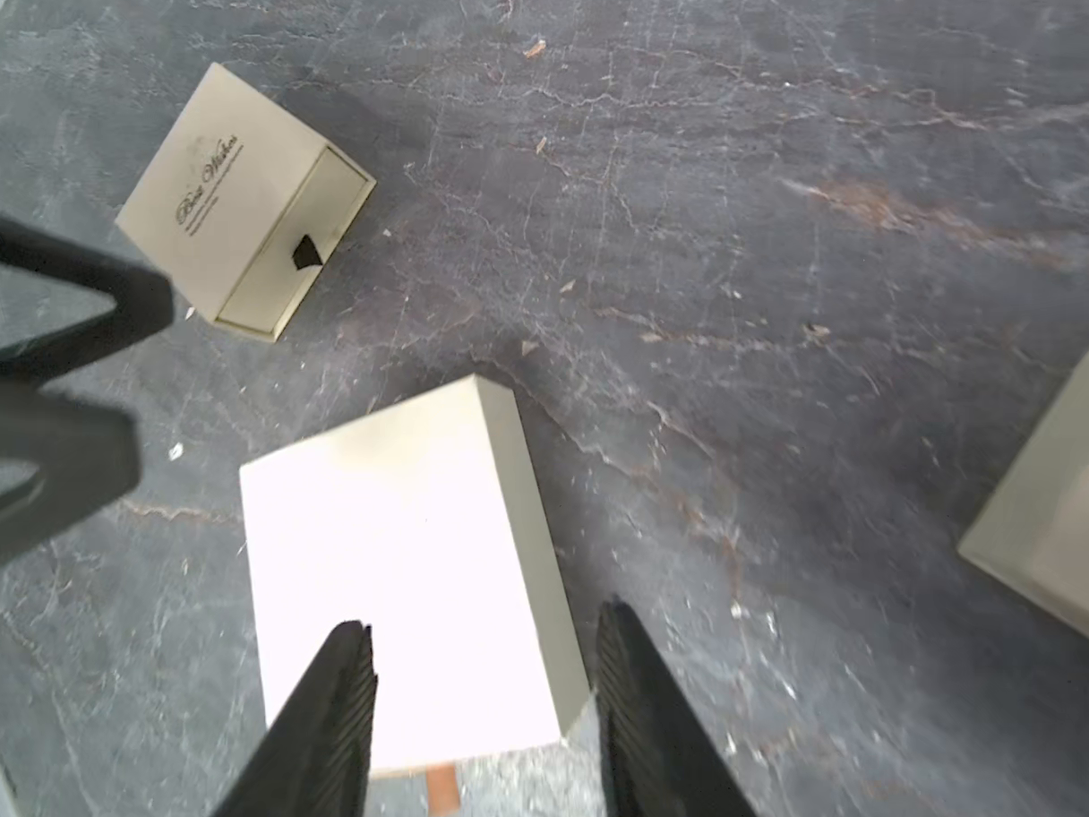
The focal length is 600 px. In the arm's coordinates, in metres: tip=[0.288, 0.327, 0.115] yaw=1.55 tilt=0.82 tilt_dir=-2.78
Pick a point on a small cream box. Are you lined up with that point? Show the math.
Small cream box: at (245, 202)
Going straight down, the gripper lands at: (602, 596)
Offset right in the picture ≈ -0.122 m
Offset up in the picture ≈ 0.130 m
Picture right, in the arm's axes = (cos(yaw), sin(yaw)) = (cos(1.55), sin(1.55)) = (0.021, 1.000)
Picture up, in the arm's axes = (-sin(yaw), cos(yaw)) = (-1.000, 0.021)
Move = offset right × picture right + offset up × picture up = -0.122 × (0.021, 1.000) + 0.130 × (-1.000, 0.021) = (-0.133, -0.119) m
New position = tip + move = (0.288, 0.327) + (-0.133, -0.119) = (0.155, 0.208) m
Length of the move = √((-0.133)² + (-0.119)²) = 0.178 m
Lined up (within 0.02 m)? 0.178 ≥ 0.02, so no
